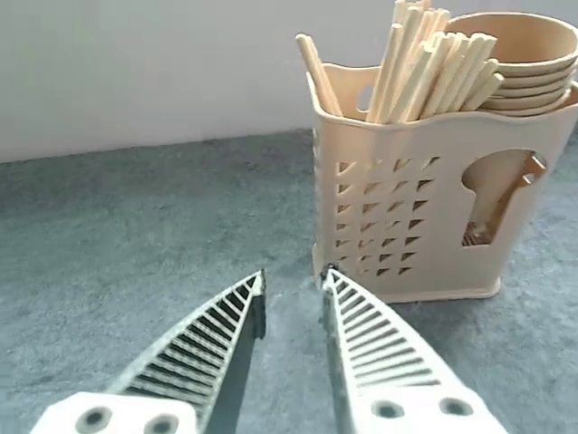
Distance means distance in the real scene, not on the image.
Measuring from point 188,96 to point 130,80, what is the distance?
2.54 inches

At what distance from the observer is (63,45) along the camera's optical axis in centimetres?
42.3

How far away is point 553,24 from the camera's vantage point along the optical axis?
0.226 m

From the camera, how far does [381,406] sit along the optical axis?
77 mm

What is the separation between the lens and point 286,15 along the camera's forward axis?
0.429 metres

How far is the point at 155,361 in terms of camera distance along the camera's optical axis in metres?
0.090

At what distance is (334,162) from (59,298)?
254 millimetres

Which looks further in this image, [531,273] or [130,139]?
[130,139]

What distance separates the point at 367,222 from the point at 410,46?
0.346ft

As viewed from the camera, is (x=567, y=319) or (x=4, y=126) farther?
(x=4, y=126)

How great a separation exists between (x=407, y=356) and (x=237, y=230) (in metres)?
0.302

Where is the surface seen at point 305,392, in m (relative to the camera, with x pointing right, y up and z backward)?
(0.011, -0.113, -0.265)

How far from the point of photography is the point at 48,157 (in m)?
0.496

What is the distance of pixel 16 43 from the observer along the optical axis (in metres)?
0.414

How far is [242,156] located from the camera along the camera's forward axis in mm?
480

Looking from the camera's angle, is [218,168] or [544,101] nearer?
[544,101]

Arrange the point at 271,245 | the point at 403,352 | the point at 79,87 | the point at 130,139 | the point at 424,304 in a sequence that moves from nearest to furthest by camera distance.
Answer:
the point at 403,352
the point at 424,304
the point at 271,245
the point at 79,87
the point at 130,139

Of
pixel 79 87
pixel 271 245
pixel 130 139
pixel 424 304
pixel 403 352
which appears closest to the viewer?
pixel 403 352

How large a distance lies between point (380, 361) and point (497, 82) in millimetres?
161

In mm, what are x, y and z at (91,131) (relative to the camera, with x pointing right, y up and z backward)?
(-234, 101, -486)

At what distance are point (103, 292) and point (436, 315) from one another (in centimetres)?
26.2

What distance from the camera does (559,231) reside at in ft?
1.198

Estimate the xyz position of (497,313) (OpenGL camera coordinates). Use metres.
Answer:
(0.155, -0.071, -0.304)
